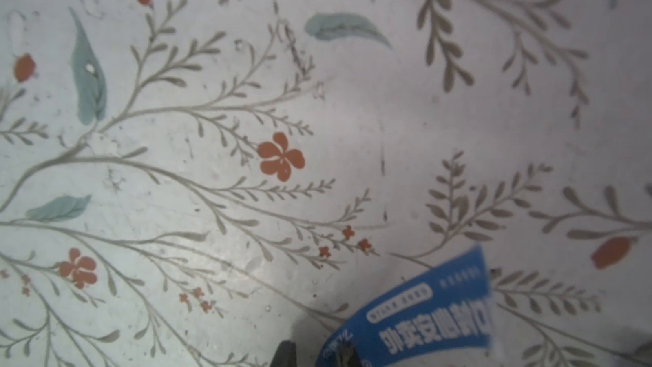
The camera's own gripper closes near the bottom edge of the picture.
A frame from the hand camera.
Q1. What is the Euclidean distance from the gripper fingertips to the blue label @ (432, 314) (centimeters)? Digits only.
A1. 4

